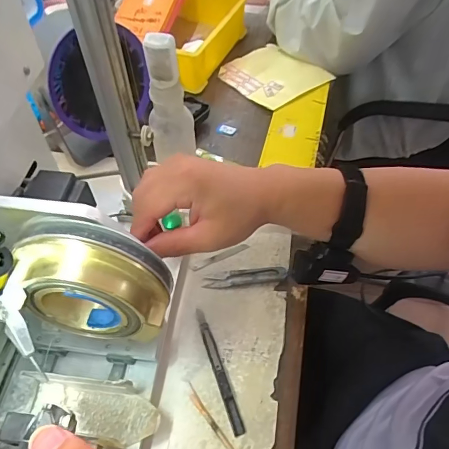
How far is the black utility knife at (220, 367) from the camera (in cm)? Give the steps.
Edges: (198, 309), (241, 435)
Physical size across the view ≈ 14.4 cm
Size in the image = √((241 − 198)² + (435 − 309)²) = 133 px
Focal length ≈ 410 px
Depth = focal length × physical size ÷ size in the image = 410 × 14.4 ÷ 133 = 44.4 cm
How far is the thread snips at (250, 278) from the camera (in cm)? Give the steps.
Edges: (204, 282), (287, 273)
Physical size across the view ≈ 10.3 cm
Size in the image = √((287 − 204)² + (282 − 273)²) = 83 px
Depth = focal length × physical size ÷ size in the image = 410 × 10.3 ÷ 83 = 50.9 cm
